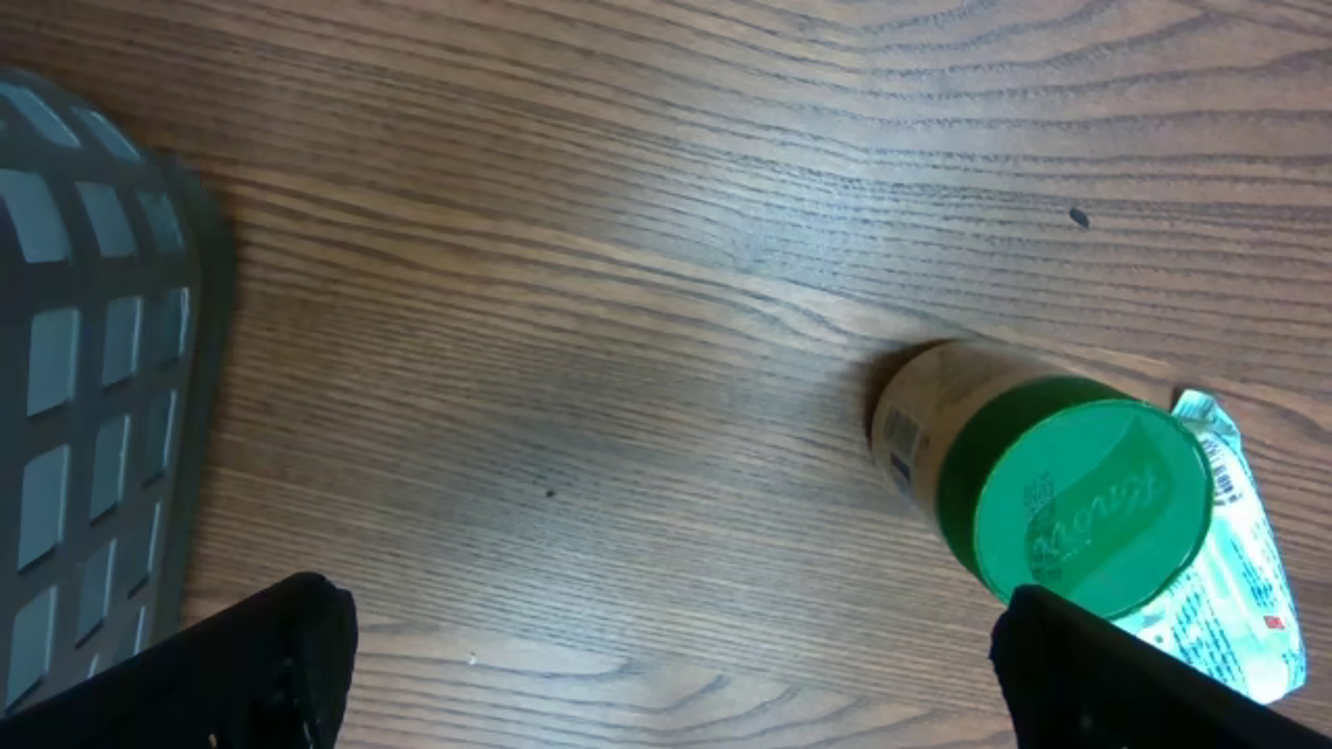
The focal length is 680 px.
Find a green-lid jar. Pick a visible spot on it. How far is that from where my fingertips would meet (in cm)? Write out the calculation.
Where the fingertips would meet: at (661, 615), depth ≈ 9.5 cm
Green-lid jar: at (1056, 475), depth ≈ 17.5 cm
Ahead = object depth - fingertip depth = 17.5 - 9.5 = 8.0 cm
Right of the fingertips ≈ 10.2 cm
Down from the fingertips ≈ -0.8 cm
Straight-line distance = sqrt(ahead^2 + right^2 + down^2) = sqrt(8.0^2 + 10.2^2 + (-0.8)^2) = 13.0 cm
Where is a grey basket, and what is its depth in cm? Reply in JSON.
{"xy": [105, 209], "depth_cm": 15.7}
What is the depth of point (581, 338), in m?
0.245
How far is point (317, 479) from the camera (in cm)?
25.3
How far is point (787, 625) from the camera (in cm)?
27.5
